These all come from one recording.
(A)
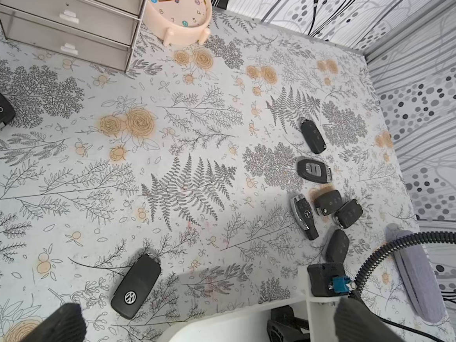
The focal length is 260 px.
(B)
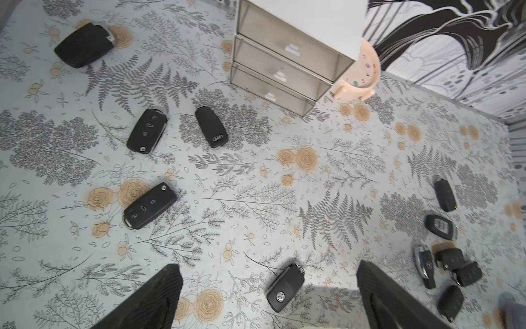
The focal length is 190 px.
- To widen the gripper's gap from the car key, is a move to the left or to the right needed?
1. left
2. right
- 2. right
